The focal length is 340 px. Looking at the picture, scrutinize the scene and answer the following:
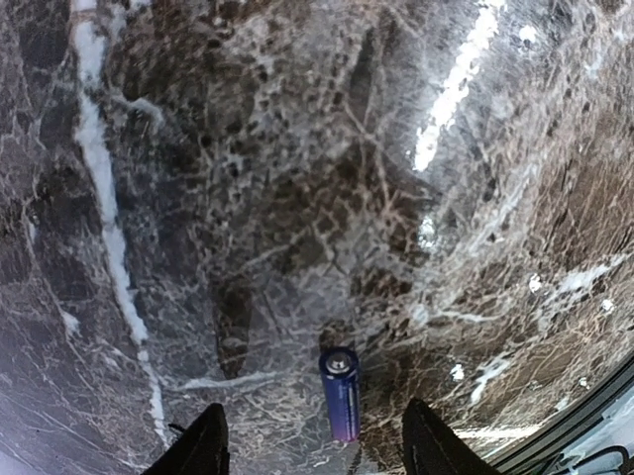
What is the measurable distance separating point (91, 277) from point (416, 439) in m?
0.09

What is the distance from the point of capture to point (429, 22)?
4.5cm

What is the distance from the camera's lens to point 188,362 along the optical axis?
9.1cm

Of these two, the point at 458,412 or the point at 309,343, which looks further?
the point at 458,412

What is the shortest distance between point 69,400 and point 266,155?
143mm

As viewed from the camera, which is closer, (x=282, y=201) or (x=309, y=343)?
(x=282, y=201)

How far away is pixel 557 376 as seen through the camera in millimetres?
104

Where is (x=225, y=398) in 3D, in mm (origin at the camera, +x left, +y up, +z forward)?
(27, -52, 101)

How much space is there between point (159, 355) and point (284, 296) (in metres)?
0.05

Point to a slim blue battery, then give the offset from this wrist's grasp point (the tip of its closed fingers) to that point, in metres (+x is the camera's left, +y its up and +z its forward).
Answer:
(340, 393), offset (-0.006, 0.013, -0.008)

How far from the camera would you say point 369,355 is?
8.8 centimetres

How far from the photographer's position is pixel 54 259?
7.1 centimetres

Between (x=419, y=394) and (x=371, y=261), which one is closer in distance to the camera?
(x=371, y=261)

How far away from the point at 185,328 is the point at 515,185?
0.09m

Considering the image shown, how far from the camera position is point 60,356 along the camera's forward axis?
0.10 m

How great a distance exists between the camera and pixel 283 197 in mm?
63

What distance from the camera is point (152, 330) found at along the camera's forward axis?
0.08 metres

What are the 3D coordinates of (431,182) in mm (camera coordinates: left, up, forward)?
(-23, 11, 61)
